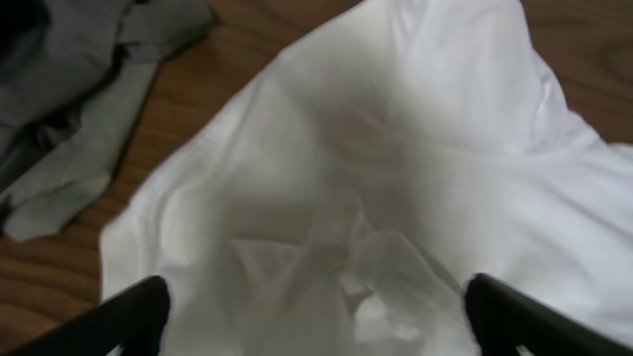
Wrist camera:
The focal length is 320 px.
- Camera-to-surface at (399, 189) range (inches)?
- 7.7 inches
- I want the one farther from the camera, the surface at (412, 145) or the surface at (40, 104).
- the surface at (412, 145)
- How far away does the surface at (489, 182) sit from the point where this was shot (inches)?
- 7.9 inches
- What's the camera depth reading for the surface at (67, 90) (inches)?
- 6.6 inches
- Let me know the depth of the surface at (13, 130). [inches]
- 5.8 inches
- I want to know how far the surface at (343, 327) is from the camera. [inches]
- 6.5 inches
- Not the pixel distance, the real one: how far is the surface at (343, 327) from the surface at (67, 90) (inches)?
- 7.5 inches
